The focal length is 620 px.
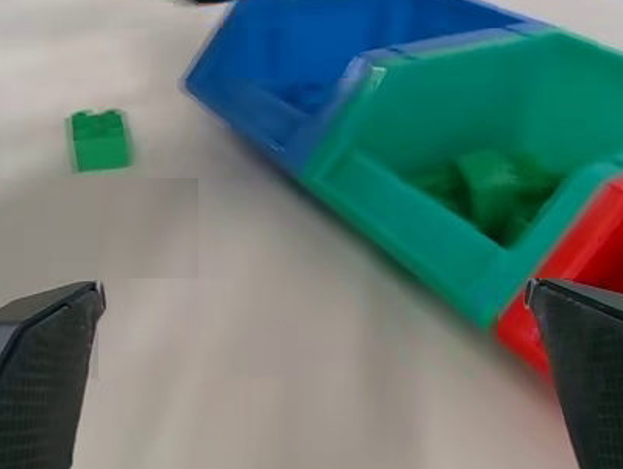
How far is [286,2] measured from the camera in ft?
1.235

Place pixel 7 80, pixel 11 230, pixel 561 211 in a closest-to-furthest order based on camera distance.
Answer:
pixel 561 211
pixel 11 230
pixel 7 80

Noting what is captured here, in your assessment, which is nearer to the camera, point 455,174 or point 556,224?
point 556,224

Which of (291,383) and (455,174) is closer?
(291,383)

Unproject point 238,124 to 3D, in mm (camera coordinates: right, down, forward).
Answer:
(-40, -59, 333)

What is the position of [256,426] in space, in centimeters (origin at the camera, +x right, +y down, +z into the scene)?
(-1.9, 6.7, 21.4)

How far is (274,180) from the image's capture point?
1.123ft

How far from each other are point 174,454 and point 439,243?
0.425 feet

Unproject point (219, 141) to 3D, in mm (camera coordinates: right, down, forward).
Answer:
(-56, -57, 377)

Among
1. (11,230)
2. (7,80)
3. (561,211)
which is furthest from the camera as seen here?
(7,80)

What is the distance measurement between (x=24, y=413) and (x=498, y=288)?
194 millimetres

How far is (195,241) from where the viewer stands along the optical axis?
294 millimetres

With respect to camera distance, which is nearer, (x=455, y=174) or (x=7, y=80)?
(x=455, y=174)

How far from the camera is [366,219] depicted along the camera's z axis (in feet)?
0.899

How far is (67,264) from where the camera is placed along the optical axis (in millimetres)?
275

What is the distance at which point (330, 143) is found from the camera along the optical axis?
0.291 meters

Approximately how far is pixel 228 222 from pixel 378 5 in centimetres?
20.7

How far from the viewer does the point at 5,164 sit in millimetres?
338

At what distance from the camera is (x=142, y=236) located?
0.969ft

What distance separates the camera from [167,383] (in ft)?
0.739

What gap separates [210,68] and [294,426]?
0.228m

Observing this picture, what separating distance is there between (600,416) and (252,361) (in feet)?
0.554

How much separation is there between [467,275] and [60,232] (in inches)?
7.48
